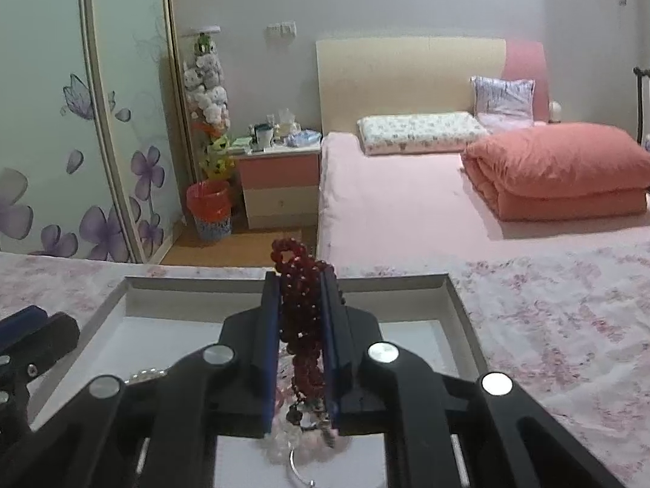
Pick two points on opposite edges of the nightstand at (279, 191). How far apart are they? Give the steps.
Actual span ≈ 45.9 cm
Edges: (277, 145), (282, 226)
Span in the image = √((282 - 277)² + (226 - 145)²) = 81 px
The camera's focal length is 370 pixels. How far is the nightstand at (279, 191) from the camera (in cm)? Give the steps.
Depth = focal length × actual span / span in the image = 370 × 45.9 / 81 = 209.7 cm
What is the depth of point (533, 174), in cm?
96.8
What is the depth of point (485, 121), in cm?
184.2
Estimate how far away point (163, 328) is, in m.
0.323
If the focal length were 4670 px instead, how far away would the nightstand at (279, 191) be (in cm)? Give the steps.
Depth = focal length × actual span / span in the image = 4670 × 45.9 / 81 = 2646.3 cm
